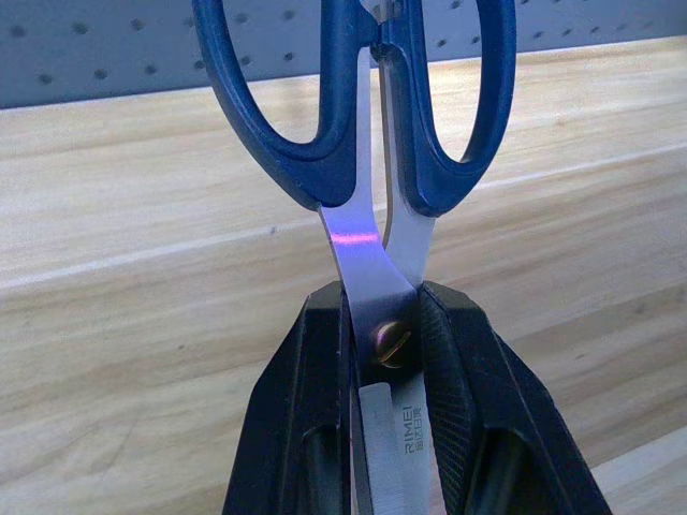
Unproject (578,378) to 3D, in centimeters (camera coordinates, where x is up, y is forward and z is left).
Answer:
(-5.2, 18.8, -10.5)

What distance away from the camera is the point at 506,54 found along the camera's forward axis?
0.11 meters

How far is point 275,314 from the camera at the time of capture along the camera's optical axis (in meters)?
0.18

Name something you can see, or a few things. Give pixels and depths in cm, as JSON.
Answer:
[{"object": "dark blue handles", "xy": [327, 129], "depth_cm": 8.7}]

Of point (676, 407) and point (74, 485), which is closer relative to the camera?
point (74, 485)

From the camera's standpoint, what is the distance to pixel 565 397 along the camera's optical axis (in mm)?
182

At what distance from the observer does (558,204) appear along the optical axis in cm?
23.1

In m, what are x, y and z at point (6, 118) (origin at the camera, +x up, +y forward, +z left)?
(0.072, 0.208, 0.167)

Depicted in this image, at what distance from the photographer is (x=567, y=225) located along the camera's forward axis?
0.739 feet

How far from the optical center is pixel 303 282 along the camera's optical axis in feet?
0.62

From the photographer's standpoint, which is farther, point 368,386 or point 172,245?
point 172,245

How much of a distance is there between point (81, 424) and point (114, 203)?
0.316ft

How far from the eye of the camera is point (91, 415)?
15.3cm

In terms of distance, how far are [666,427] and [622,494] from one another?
3.9cm

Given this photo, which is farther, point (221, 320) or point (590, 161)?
point (590, 161)

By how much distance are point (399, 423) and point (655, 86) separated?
13.20 inches

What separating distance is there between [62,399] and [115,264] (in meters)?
0.06

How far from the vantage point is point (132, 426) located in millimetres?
154
